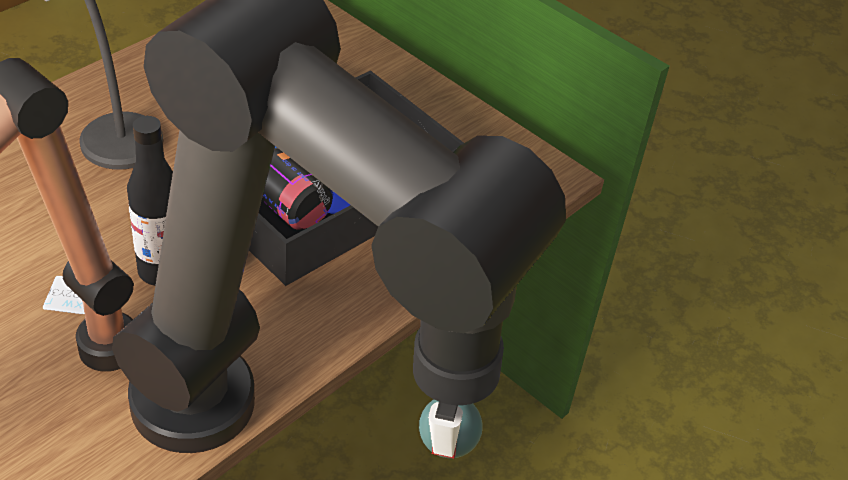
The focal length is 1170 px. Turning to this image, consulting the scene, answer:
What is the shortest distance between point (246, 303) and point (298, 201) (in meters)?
0.23

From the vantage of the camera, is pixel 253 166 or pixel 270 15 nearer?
pixel 270 15

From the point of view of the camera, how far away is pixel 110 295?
124.8 cm

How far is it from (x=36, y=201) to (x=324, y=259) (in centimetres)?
38.5

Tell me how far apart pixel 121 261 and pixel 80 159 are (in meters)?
0.20

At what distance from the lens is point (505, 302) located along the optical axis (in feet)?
2.94

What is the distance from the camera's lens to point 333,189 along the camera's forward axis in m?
0.88

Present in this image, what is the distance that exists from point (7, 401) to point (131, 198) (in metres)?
0.26

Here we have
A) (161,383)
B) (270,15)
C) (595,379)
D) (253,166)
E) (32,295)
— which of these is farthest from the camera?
(595,379)

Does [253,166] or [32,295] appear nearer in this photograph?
[253,166]

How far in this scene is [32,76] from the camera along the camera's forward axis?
1032 millimetres

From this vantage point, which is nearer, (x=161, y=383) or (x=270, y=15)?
(x=270, y=15)

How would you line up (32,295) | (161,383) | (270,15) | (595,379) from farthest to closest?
(595,379) → (32,295) → (161,383) → (270,15)

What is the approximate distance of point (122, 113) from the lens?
5.110 ft

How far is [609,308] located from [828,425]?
1.496 feet

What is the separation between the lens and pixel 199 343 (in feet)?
3.81

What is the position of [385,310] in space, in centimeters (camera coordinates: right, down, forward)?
(-4.7, 8.6, 142.8)

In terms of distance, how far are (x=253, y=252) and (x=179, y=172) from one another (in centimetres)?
48.9

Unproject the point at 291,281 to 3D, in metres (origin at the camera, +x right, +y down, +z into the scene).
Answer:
(-0.164, 0.051, 1.444)

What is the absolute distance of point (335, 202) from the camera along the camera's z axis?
154.4cm

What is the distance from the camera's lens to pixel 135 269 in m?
1.44

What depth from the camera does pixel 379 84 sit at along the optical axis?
1.63 meters

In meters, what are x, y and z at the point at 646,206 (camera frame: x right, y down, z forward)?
(0.479, -0.072, 2.513)
